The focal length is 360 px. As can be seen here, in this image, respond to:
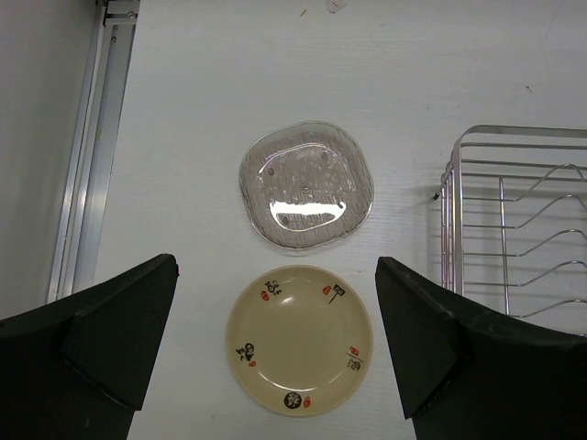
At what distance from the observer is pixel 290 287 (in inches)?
15.46

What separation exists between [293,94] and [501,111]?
0.827ft

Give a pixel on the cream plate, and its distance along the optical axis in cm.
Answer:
(298, 339), 38.2 cm

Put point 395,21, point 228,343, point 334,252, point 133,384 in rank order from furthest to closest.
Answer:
point 395,21
point 334,252
point 228,343
point 133,384

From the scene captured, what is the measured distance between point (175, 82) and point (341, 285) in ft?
1.08

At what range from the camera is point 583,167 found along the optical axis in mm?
390

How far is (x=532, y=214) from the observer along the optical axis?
401 millimetres

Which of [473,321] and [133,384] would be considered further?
[133,384]

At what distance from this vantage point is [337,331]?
15.03 inches

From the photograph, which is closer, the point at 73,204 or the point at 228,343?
the point at 228,343

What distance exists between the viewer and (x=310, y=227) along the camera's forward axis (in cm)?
40.7

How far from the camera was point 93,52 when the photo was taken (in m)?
0.51

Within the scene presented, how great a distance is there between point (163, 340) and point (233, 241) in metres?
0.13

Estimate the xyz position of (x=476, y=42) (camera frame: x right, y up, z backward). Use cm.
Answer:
(24.0, 22.8, -44.9)

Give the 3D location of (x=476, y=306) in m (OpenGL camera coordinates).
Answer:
(0.048, -0.021, -0.091)

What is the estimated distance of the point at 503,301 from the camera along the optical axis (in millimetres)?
384

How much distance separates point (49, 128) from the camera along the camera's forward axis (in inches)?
18.08

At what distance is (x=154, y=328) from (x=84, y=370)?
1.70 inches
